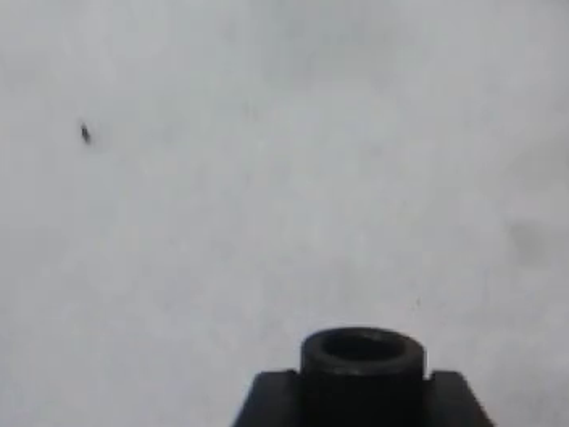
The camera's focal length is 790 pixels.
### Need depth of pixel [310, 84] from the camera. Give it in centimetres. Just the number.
21.7

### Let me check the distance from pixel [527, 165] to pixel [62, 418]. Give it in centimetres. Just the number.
13.8

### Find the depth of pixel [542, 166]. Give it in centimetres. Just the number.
19.6

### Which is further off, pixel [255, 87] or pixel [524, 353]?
pixel [255, 87]

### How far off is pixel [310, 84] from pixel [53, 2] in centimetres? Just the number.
8.6

